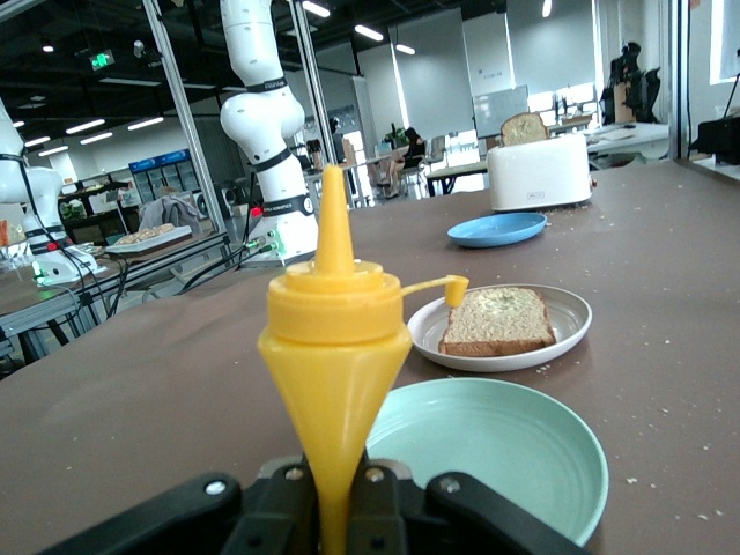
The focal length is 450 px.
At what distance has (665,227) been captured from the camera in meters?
0.765

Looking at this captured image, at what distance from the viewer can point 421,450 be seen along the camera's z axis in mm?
342

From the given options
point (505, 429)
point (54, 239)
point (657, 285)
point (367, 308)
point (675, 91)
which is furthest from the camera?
point (54, 239)

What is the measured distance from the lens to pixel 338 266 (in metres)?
0.118

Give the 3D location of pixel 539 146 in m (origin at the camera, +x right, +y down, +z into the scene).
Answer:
(0.385, -0.309, 1.031)

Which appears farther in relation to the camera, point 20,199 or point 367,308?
point 20,199

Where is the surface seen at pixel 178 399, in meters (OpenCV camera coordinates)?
(-0.226, 0.139, 0.517)

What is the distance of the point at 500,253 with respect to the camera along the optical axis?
816 mm

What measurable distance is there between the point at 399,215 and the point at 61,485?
117.3 cm

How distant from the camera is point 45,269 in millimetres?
1482

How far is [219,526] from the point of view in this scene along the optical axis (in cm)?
10.6

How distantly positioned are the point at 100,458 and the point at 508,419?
1.262ft

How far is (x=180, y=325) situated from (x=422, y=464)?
1.932ft

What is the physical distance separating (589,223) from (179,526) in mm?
929

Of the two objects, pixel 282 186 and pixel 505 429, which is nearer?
pixel 505 429

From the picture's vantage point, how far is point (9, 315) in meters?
1.254

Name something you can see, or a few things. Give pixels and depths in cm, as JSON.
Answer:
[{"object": "yellow sauce bottle", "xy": [333, 347], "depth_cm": 11.0}, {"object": "mint-green plate", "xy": [497, 459], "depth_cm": 31.6}]

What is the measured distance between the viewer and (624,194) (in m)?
1.070
